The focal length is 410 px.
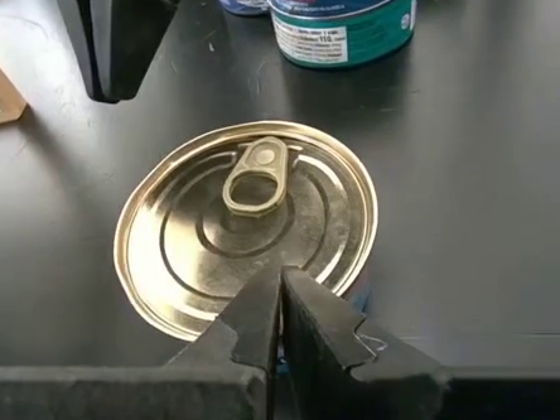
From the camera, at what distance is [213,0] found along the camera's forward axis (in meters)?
0.321

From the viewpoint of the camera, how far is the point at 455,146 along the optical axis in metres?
0.189

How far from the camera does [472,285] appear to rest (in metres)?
0.149

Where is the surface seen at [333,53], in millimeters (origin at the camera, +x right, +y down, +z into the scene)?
(29, -86, 228)

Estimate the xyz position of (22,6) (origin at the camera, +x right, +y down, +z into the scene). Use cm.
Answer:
(-26.8, -21.2, 39.9)

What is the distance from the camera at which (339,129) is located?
0.209m

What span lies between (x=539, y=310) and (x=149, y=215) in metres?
0.133

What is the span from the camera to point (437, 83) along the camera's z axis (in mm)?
216

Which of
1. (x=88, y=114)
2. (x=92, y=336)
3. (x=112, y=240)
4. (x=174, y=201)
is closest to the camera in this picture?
(x=174, y=201)

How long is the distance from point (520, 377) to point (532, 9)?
26.5 centimetres

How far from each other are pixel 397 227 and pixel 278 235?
0.062m

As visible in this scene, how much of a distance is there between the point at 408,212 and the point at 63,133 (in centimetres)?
21.5

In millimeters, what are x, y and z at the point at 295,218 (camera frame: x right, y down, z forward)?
(5, 3, 131)

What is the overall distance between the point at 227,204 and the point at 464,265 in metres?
0.089

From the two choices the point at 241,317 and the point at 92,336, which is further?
the point at 92,336

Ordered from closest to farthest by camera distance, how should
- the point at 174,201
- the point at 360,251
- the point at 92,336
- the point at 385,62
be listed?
the point at 360,251 → the point at 174,201 → the point at 92,336 → the point at 385,62

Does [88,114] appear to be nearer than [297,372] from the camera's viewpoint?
No

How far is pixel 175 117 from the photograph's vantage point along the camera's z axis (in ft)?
0.789

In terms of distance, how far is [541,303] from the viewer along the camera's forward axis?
0.142m

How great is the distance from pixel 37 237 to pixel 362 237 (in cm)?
17.1

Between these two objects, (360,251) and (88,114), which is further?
(88,114)

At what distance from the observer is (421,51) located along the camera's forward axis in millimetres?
234

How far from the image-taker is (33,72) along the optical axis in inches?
12.21
